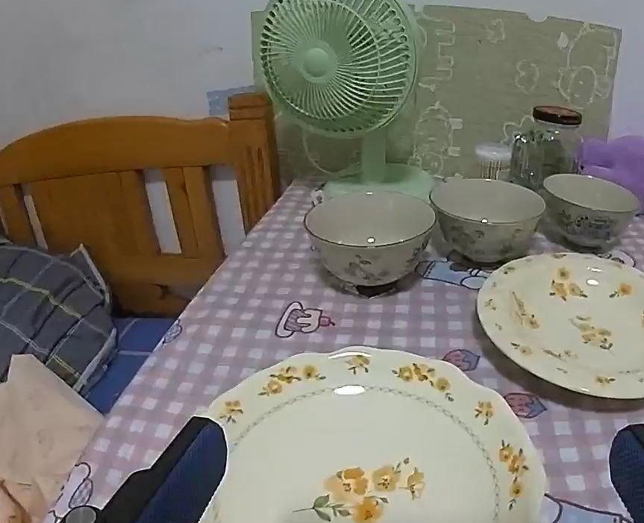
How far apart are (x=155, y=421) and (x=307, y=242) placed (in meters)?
0.29

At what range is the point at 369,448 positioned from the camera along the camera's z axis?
0.28m

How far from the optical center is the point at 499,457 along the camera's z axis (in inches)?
9.44

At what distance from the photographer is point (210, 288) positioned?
48.0 centimetres

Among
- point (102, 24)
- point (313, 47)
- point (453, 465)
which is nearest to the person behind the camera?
point (453, 465)

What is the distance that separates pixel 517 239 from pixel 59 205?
0.98 m

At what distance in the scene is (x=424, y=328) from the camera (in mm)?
390

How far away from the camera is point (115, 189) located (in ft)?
2.92

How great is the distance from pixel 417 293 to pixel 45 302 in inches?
30.30

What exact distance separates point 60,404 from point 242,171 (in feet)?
1.60

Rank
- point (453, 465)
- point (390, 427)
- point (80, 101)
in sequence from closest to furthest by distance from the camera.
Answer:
point (453, 465) < point (390, 427) < point (80, 101)

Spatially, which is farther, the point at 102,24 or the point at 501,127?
the point at 102,24

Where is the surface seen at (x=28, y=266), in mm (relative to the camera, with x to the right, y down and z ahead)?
(-670, 0, 884)

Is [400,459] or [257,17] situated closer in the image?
[400,459]

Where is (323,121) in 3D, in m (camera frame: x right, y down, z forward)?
(-0.002, -0.171, 0.550)

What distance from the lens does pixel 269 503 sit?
0.813 ft

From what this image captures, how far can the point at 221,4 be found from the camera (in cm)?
68.1

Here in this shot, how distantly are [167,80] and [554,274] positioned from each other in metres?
0.72

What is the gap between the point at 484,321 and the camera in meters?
0.34

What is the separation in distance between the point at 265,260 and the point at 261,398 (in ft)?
0.79

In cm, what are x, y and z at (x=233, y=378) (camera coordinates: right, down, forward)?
(-7.4, 9.2, 35.8)

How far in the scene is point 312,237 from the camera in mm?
410

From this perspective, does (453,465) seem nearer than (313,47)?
Yes
